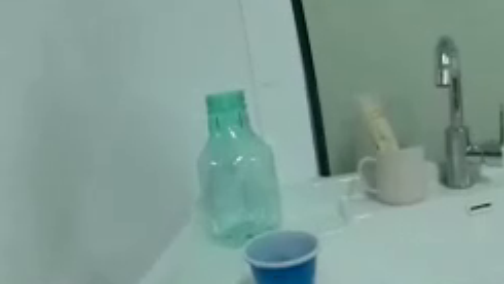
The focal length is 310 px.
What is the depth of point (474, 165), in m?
0.474
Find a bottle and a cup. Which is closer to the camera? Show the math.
Bottle: at (233, 167), depth ≈ 47.5 cm
Cup: at (284, 278), depth ≈ 25.7 cm
Comparison: 25.7 < 47.5
Closer: cup
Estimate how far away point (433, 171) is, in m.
0.520
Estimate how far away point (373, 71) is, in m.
0.673
